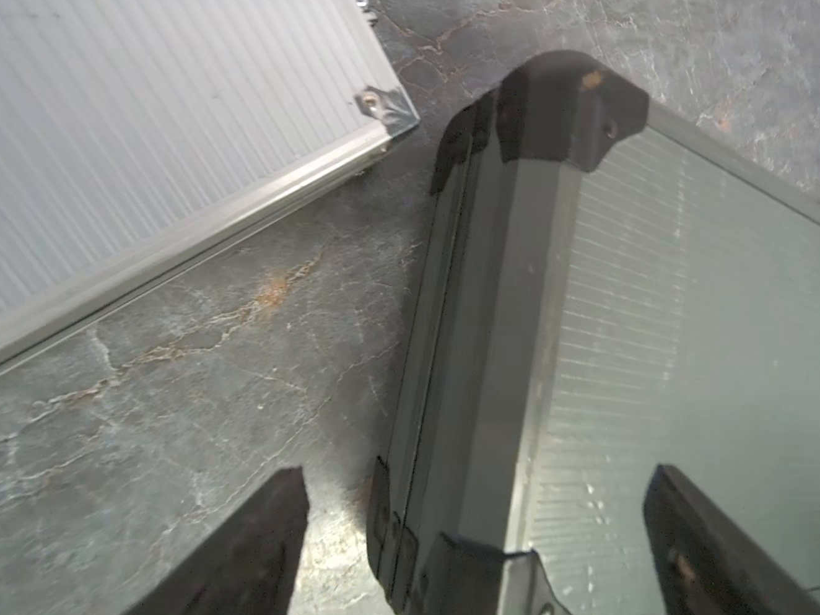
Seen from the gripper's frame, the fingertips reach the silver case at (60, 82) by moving 11.0 cm left, 7.6 cm up and 5.8 cm forward.
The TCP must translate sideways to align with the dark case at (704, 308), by 10.1 cm right.
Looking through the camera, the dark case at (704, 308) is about 17.7 cm away.
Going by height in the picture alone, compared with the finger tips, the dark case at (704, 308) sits higher.
